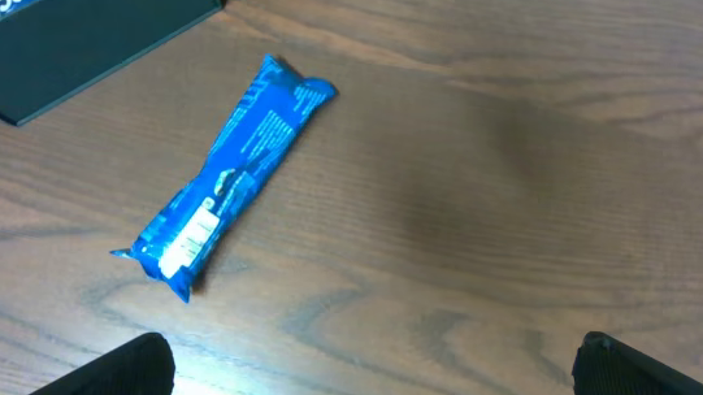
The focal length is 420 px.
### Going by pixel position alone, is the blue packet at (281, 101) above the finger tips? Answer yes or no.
Yes.

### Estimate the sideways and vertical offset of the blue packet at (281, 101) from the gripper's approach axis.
Left 2.4 in and up 0.8 in.

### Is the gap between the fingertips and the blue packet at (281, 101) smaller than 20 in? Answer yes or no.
Yes.

